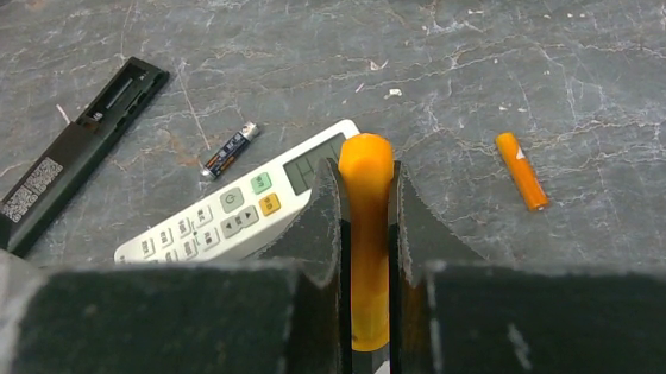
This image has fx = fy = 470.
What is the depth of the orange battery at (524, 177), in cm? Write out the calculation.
Actual size ≈ 4.3 cm
Edges: (501, 133), (541, 209)
Apparent size = sqrt((541 - 501)^2 + (209 - 133)^2) = 86 px
Distance from the camera = focal length * actual size / apparent size = 470 * 4.3 / 86 = 23.5 cm
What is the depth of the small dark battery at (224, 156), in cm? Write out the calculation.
Actual size ≈ 4.2 cm
Edges: (205, 176), (256, 125)
Apparent size = sqrt((256 - 205)^2 + (176 - 125)^2) = 72 px
Distance from the camera = focal length * actual size / apparent size = 470 * 4.2 / 72 = 27.4 cm
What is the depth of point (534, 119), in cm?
25.5
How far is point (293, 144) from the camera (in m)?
0.28
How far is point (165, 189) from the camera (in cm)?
28.4
